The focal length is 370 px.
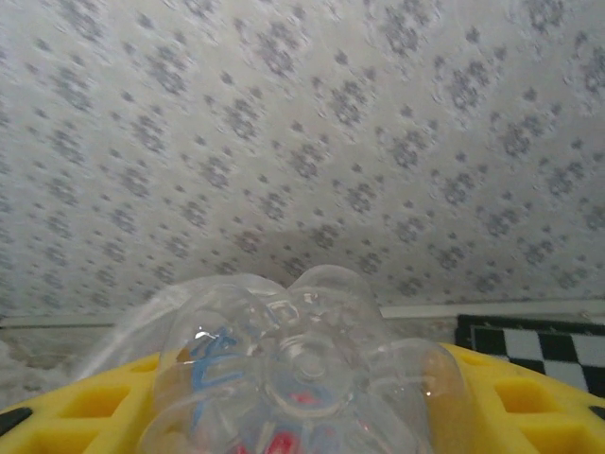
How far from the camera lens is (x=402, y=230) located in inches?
19.73

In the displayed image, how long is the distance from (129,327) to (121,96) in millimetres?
245

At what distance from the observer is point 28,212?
0.549 meters

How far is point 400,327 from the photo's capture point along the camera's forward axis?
22.89 inches

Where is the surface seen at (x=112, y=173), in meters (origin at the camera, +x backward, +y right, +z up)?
(-0.478, -0.250, 0.070)

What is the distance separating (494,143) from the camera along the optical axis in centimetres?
39.4

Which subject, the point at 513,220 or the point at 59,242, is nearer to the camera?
the point at 513,220

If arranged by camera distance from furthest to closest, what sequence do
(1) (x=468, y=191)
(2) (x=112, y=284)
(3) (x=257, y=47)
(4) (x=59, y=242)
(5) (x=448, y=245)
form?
(2) (x=112, y=284)
(4) (x=59, y=242)
(5) (x=448, y=245)
(1) (x=468, y=191)
(3) (x=257, y=47)

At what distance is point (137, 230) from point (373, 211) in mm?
350

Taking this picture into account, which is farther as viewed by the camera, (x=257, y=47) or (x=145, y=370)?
(x=257, y=47)

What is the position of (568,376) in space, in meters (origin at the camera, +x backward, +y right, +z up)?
(-0.444, 0.322, -0.182)

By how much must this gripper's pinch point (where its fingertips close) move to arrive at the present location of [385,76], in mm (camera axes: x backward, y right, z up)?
(-262, 78, 182)

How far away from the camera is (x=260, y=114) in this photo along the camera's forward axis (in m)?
0.398

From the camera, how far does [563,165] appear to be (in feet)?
1.328

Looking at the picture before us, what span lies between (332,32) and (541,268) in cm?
44.1

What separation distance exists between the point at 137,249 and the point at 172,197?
0.145m

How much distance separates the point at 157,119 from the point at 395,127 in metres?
0.264

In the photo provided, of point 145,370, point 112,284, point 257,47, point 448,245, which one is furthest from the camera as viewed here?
point 112,284

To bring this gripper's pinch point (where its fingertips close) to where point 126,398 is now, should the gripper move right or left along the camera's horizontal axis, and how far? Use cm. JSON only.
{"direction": "left", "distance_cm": 3.4}

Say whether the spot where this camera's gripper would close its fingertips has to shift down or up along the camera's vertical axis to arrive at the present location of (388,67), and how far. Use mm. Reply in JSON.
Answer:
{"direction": "up", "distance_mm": 187}

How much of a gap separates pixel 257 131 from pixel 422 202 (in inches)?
8.66

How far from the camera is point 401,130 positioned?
39.4 cm

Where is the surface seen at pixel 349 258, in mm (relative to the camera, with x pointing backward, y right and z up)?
(-554, 68, -47)

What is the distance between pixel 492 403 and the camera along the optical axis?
63 millimetres

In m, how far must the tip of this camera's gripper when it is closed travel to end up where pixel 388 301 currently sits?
0.555

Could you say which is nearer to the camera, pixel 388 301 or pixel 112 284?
pixel 388 301

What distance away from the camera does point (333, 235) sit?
0.520m
